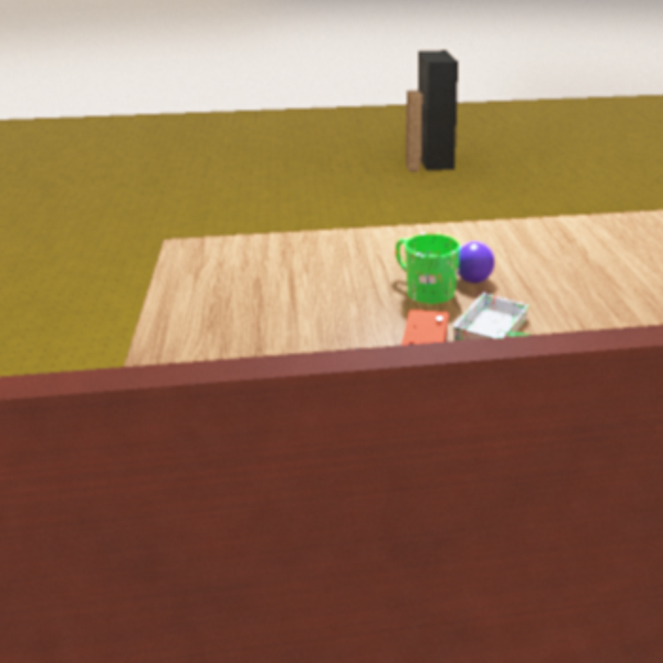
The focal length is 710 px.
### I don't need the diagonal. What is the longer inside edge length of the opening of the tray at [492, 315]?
4.0 inches.

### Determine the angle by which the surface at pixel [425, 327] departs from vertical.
89 degrees.

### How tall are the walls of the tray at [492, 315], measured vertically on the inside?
0.8 inches.

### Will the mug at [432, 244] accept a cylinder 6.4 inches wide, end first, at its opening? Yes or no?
No.

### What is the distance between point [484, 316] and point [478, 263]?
3.9 inches.

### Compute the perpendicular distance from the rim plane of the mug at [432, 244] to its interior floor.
3.1 inches.

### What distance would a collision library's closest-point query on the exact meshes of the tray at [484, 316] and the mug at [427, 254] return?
2.0 inches.

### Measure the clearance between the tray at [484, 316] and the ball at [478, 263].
2.0 inches.

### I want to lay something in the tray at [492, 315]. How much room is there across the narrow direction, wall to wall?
2.7 inches.

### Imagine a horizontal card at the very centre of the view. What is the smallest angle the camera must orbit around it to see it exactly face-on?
58 degrees.

